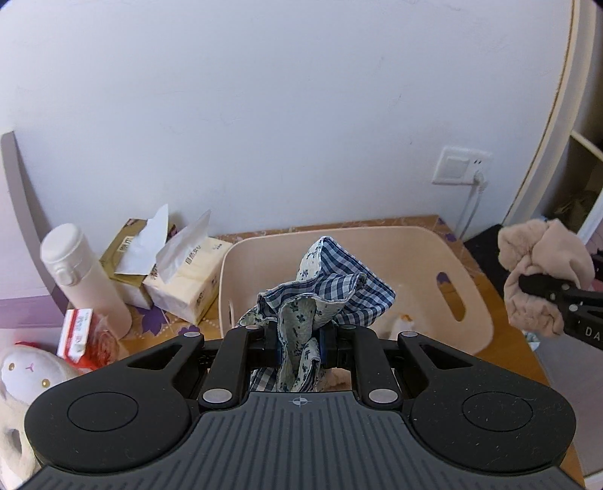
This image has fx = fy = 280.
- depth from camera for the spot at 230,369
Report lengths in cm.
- 7.4 centimetres
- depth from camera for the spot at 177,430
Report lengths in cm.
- 4.7 centimetres
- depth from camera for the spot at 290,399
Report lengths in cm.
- 6.1 centimetres
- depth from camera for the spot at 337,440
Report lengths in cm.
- 4.8 centimetres
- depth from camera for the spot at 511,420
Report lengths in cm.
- 4.4 centimetres
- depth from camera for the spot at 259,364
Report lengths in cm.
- 9.7 centimetres
